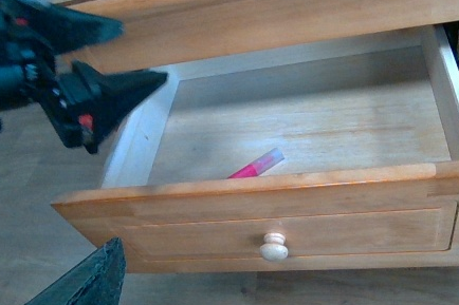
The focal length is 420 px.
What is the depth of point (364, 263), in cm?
38.4
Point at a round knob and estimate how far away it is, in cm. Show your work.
Pixel: (273, 251)
Edge pixels: (270, 233), (276, 261)
Span in pixels = sqrt((276 - 270)^2 + (261 - 233)^2) = 29 px
Real span ≈ 2.3 cm
Depth = focal length * real span / span in pixels = 420 * 2.3 / 29 = 33.3 cm
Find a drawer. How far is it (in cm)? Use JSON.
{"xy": [386, 180], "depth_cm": 28.9}
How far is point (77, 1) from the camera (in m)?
0.394
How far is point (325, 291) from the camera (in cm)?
65.5
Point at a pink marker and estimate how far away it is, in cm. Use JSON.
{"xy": [271, 158], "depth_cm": 46.3}
